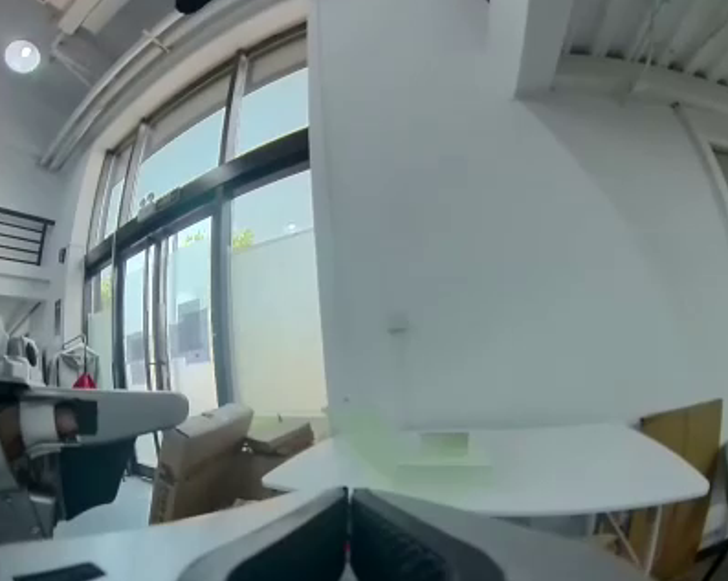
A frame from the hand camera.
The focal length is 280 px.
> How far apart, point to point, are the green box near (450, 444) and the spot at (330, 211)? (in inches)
roughly 48.3 inches
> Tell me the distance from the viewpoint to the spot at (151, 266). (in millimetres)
roughly 2301 millimetres
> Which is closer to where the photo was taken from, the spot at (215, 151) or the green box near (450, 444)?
the green box near (450, 444)
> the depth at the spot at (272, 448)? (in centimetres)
roughly 96.0 centimetres
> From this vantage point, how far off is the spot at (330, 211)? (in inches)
roughly 57.8 inches
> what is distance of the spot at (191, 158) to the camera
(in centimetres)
roughly 246.2 centimetres
